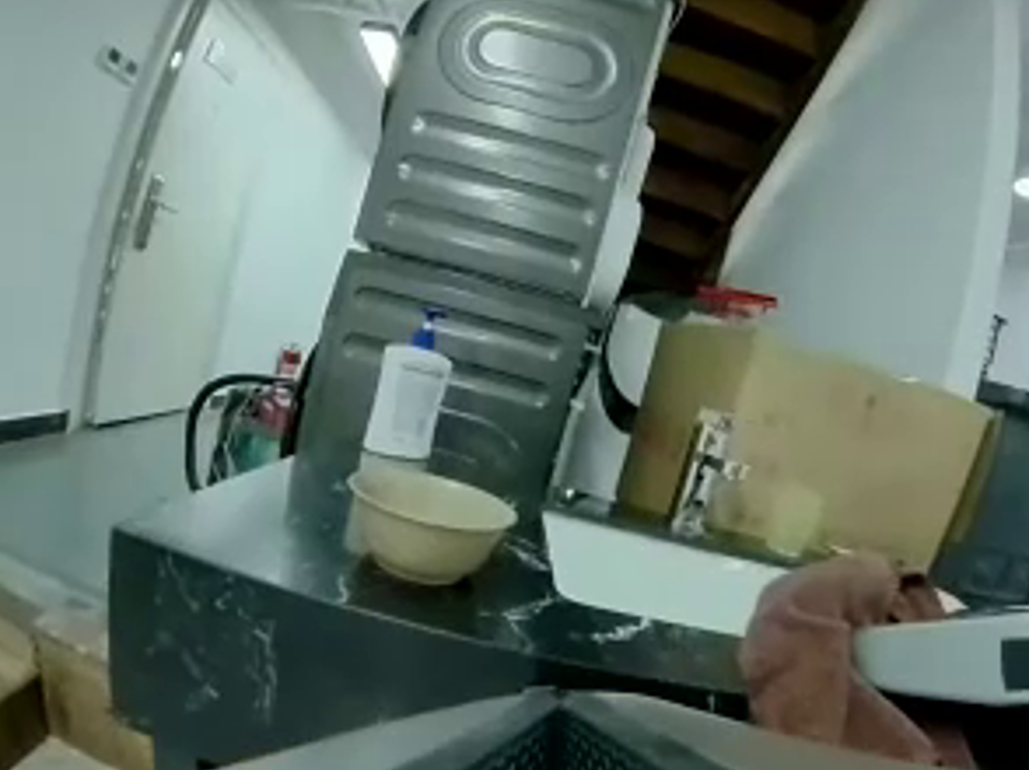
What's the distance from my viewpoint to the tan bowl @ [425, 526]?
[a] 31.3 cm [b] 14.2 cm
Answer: a
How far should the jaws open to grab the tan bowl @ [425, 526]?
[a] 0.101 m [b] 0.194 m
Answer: a
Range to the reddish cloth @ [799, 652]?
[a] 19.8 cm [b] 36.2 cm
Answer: a
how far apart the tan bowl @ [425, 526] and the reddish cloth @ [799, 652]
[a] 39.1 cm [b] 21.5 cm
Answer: b
